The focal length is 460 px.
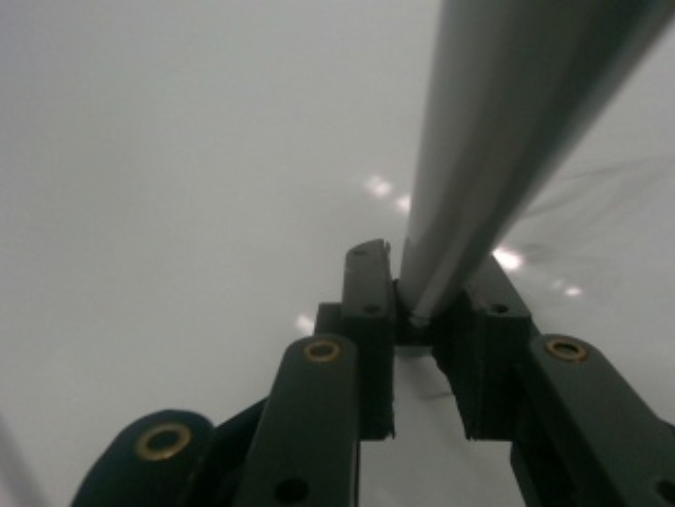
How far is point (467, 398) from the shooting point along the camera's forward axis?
80 millimetres

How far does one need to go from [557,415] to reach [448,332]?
35 mm

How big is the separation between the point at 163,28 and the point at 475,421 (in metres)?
0.207

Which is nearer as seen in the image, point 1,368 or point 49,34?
point 1,368

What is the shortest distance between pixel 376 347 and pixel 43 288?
18.2cm

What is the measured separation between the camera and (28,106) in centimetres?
23.9

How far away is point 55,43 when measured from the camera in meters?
0.241

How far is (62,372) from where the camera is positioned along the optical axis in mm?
194

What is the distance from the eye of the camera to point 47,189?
0.712 feet

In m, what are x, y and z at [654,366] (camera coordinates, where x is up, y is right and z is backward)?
(-0.043, 0.120, -0.163)

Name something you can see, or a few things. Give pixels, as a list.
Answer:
- grey marker (498, 138)

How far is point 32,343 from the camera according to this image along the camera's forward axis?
20.1cm

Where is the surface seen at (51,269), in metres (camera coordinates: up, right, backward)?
(-0.007, -0.121, -0.205)

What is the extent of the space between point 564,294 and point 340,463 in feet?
0.503

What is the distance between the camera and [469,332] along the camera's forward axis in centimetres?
8.0

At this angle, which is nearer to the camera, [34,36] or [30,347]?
[30,347]

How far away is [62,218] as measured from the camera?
0.209 m

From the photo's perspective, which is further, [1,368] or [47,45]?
[47,45]
